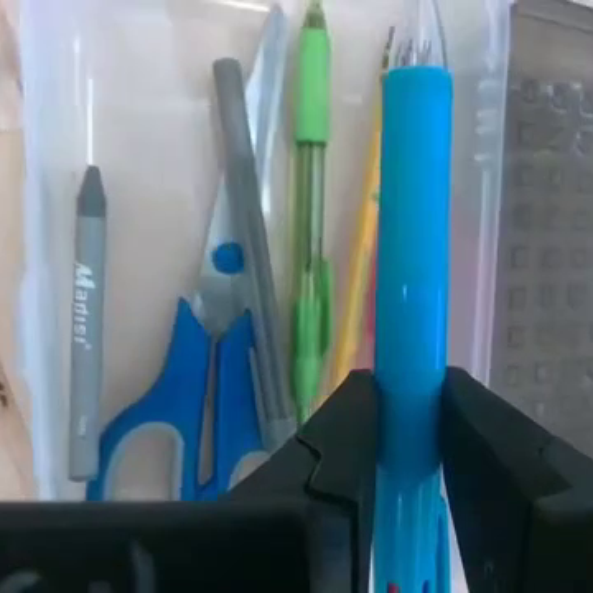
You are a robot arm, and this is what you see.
How far should I advance the hand so its fingertips are level with the grey pencil?
0.041 m

how much do i slide the jaws over and up or down so they're lined up on the green pen at <312, 200>
0.023 m to the left and 0.026 m up

right shift needed to reach the grey pencil? Write 1 for yes and 0 for no.
0

The gripper should point straight at the blue pen at <417, 231>. How far must it move in each in-plane direction?
0.001 m to the right and 0.034 m up

